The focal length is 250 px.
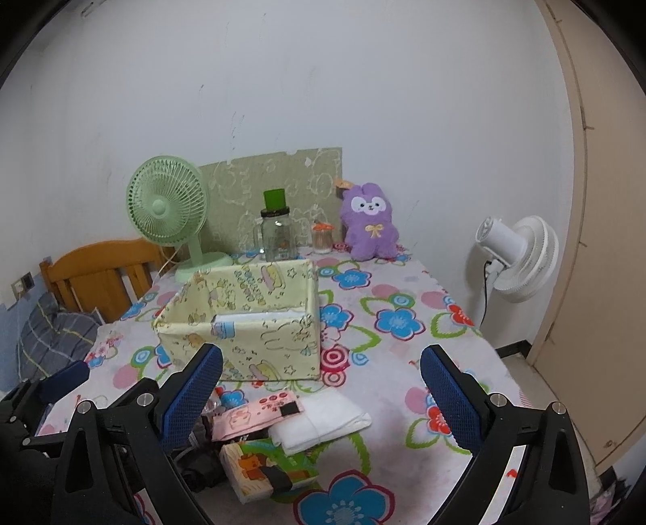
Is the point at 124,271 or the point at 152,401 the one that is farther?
the point at 124,271

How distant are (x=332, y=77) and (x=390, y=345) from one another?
2.221ft

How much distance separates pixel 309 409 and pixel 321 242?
1.611 ft

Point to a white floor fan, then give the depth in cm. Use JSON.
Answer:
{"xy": [517, 255], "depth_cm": 56.3}

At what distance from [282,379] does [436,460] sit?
0.200 metres

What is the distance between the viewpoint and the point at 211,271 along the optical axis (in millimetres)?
375

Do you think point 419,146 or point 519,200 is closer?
point 419,146

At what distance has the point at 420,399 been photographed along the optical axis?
24.2 centimetres

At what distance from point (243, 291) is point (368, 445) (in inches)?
11.43

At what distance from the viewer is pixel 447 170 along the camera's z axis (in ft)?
2.134

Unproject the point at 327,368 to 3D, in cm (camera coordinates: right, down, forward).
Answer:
(0.8, 11.8, 30.4)

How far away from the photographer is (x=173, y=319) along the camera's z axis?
0.282 metres

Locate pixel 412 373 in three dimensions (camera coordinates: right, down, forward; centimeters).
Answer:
(11.3, 12.0, 28.0)

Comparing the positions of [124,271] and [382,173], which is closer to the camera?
[382,173]

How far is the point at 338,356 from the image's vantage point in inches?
12.68

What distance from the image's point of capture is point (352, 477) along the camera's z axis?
0.560 ft

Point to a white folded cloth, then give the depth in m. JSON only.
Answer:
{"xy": [319, 420], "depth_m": 0.200}

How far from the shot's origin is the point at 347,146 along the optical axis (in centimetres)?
62.0

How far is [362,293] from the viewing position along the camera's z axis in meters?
0.462
